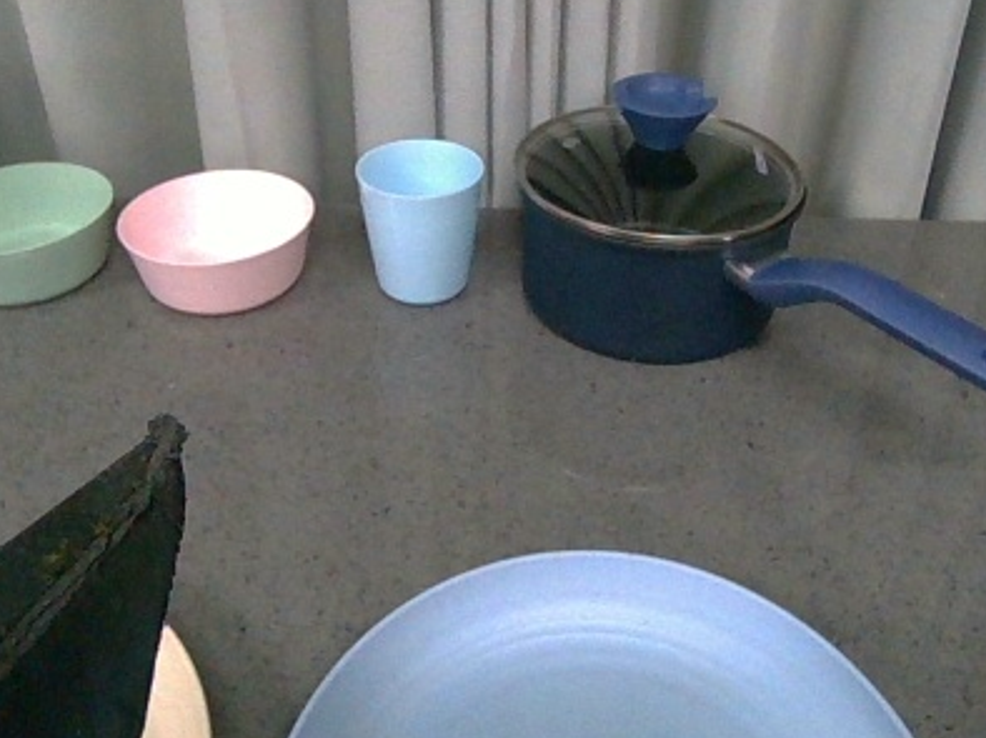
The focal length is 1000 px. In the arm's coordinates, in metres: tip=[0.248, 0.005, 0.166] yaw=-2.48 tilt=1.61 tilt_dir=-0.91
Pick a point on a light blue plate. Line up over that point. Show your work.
Light blue plate: pixel (604, 706)
Where the gripper would land: below the image
Gap right in the image ≈ 0.023 m
Gap up in the image ≈ 0.168 m
Image right, in the arm's axes = (cos(yaw), sin(yaw)) = (cos(-2.48), sin(-2.48)) = (-0.789, -0.614)
Image up, in the arm's axes = (-sin(yaw), cos(yaw)) = (0.614, -0.789)
Move = gap right · image right + gap up · image up = 0.023 · (-0.789, -0.614) + 0.168 · (0.614, -0.789) = (0.085, -0.147) m
New position = tip + move = (0.248, 0.005) + (0.085, -0.147) = (0.333, -0.142) m
Distance to move = √(0.085² + (-0.147)²) = 0.170 m
Lined up already (within 0.02 m)? 0.170 ≥ 0.02, so no
